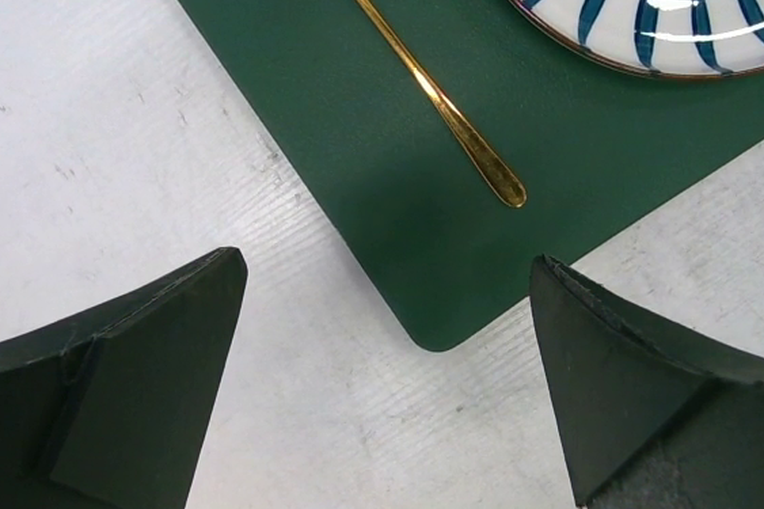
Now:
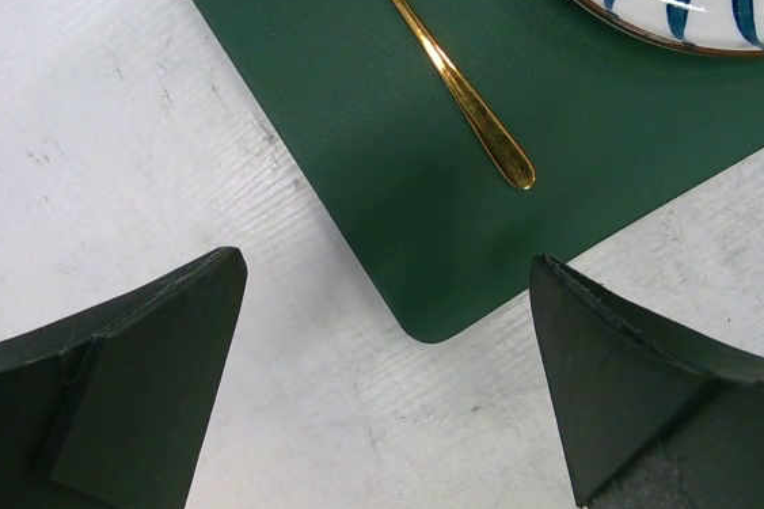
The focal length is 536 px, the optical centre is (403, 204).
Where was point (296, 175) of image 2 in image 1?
[297, 190]
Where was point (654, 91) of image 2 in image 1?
[621, 117]
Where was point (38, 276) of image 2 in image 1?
[60, 280]
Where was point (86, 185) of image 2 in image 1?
[107, 197]
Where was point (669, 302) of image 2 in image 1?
hidden
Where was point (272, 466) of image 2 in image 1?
[269, 462]
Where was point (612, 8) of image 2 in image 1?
[586, 43]
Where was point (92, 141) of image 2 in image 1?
[114, 158]
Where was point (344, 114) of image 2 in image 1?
[341, 136]
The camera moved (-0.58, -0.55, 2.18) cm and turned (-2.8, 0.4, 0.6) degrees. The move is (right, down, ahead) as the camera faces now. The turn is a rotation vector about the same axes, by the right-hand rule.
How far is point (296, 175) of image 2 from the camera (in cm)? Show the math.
Match in image 1: (297, 190)
Lens distortion: small
With the camera's turn undone = (297, 190) rotated by (2.8, -0.4, -0.6) degrees = (293, 165)
Shift in y = 165 - 175 = -10 px
Pixels from centre = 165 - 204 = -39 px
Depth = (focal length * move down - pixels from centre * move ahead) / shift = (536 * (-0.55) - (-39) * 2.18) / (-10) = (-294.8 - (-85.02)) / (-10) = -209.78 / (-10) = 21.0 cm
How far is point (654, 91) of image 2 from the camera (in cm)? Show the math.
Match in image 1: (621, 117)
Lens distortion: small
With the camera's turn undone = (621, 117) rotated by (2.8, -0.4, -0.6) degrees = (618, 88)
Shift in x = 618 - 654 = -36 px
Pixels from centre = 618 - 403 = 215 px
Depth = (focal length * move right - pixels from centre * move ahead) / shift = (536 * (-0.58) - 215 * 2.18) / (-36) = (-310.88 - 468.7) / (-36) = -779.58 / (-36) = 21.7 cm
